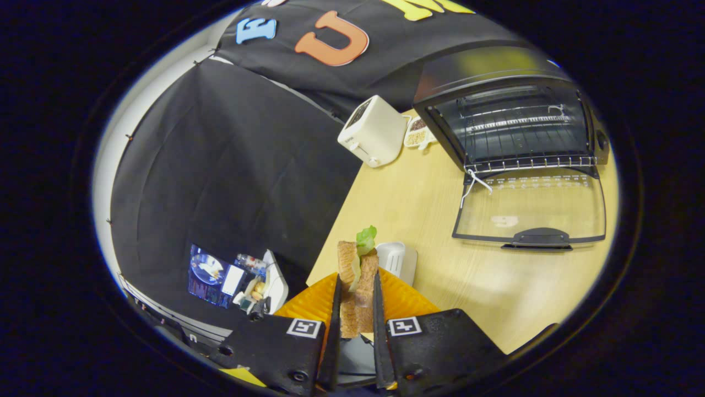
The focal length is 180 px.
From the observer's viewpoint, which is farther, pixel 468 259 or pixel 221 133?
pixel 221 133

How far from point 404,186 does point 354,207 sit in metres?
0.167

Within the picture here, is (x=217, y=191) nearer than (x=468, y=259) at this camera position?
No

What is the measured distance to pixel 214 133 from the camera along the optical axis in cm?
61.3

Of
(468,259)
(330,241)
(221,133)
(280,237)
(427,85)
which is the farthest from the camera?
(280,237)

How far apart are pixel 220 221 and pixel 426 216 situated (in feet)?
3.090

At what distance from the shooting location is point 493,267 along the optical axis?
0.180 meters

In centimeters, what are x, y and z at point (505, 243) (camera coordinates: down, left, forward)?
(6.1, -20.7, 18.3)

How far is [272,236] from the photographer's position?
89.0cm

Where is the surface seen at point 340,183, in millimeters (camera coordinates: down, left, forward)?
(-143, 93, 993)

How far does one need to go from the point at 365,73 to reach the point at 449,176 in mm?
579

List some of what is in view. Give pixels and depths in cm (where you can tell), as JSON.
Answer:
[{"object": "black toaster oven", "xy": [441, 88], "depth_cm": 15.0}, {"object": "orange plate", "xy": [404, 298], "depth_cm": 9.4}, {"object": "white pop-up toaster", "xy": [371, 132], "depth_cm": 40.8}, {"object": "screen", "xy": [212, 275], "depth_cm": 61.1}, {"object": "wooden table", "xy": [418, 204], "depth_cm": 34.4}, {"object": "small white box", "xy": [398, 259]}]

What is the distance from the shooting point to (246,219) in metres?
0.808

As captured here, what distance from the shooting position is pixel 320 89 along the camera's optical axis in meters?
0.671

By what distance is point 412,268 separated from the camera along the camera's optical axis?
0.863ft

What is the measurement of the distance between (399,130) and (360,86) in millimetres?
358

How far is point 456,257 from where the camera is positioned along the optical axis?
0.233 m

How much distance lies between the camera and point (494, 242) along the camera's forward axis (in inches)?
7.74
